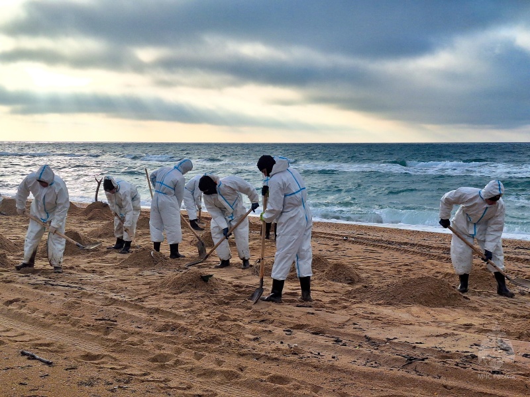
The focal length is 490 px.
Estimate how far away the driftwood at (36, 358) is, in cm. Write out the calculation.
Endpoints: (20, 351), (52, 364)
True size ≈ 25.9 cm
Size in the image = √((52 - 20)² + (364 - 351)²) = 35 px
Distance = focal length · true size / size in the image = 490 · 25.9 / 35 = 362.6 cm
